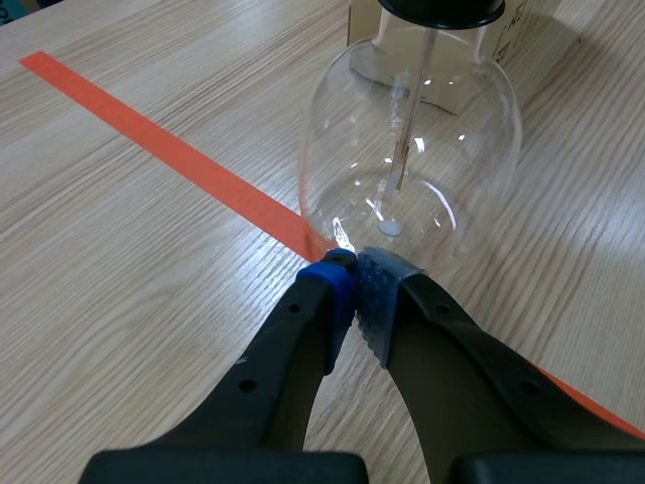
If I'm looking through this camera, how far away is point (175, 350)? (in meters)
0.177 m
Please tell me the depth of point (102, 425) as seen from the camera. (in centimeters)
16.0 cm
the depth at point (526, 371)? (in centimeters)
8.1 cm
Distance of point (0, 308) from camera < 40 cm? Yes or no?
yes
